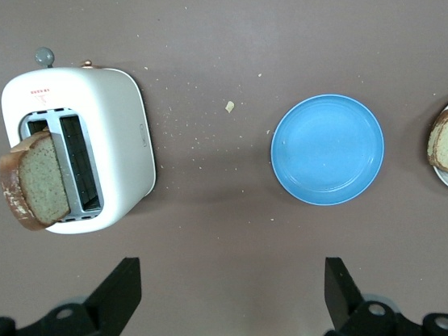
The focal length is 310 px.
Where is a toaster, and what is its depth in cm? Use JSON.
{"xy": [88, 105], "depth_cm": 39.2}
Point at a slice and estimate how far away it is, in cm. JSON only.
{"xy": [31, 178], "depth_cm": 35.3}
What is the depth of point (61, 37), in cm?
52.6
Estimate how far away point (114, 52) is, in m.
0.53
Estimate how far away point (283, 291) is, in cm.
62.3
